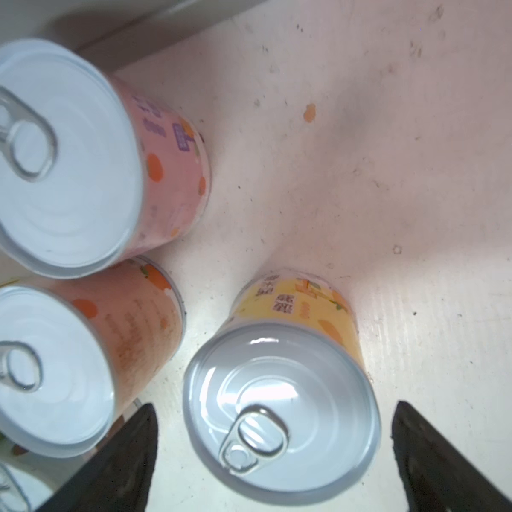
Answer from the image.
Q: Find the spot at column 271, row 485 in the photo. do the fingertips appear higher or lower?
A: In the photo, the fingertips appear higher than the spot at column 271, row 485.
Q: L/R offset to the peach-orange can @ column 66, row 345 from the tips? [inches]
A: It comes to 3.2 in to the left.
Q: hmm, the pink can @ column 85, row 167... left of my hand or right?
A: Pretty sure it's left.
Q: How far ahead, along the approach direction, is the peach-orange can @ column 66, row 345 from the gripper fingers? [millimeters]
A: Something like 28 mm.
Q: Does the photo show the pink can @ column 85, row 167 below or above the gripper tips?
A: In the photo, the pink can @ column 85, row 167 is above the gripper tips.
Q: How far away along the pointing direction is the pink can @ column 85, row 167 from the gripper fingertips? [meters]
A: Around 0.041 m to go.
